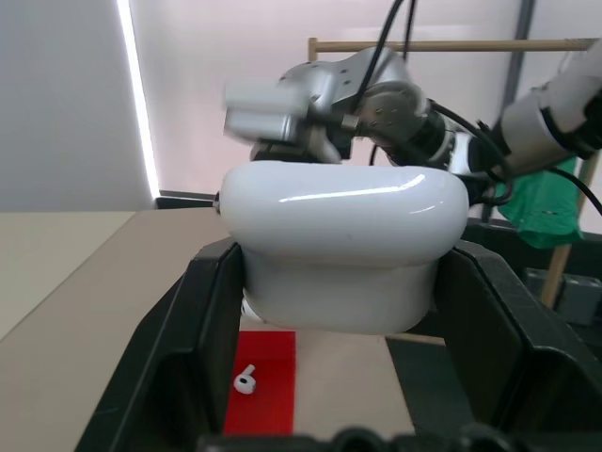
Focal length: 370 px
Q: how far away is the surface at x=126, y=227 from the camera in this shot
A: About 647 mm.
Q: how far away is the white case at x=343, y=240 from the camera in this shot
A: About 77 mm.
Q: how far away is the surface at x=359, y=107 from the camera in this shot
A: About 272 mm.
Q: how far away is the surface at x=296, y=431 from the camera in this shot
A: About 264 mm.
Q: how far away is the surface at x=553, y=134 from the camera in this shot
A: About 284 mm.
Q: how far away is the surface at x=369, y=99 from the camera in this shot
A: About 270 mm.
